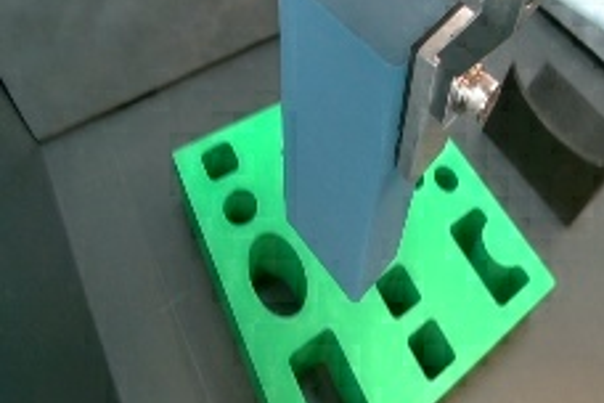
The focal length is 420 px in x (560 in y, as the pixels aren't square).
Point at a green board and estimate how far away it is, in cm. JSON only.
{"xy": [337, 380], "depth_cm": 30.8}
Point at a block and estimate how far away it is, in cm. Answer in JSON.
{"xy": [351, 17], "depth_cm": 12.2}
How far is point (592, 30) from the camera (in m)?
0.569
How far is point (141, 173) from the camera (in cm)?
39.0
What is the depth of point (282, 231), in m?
0.321
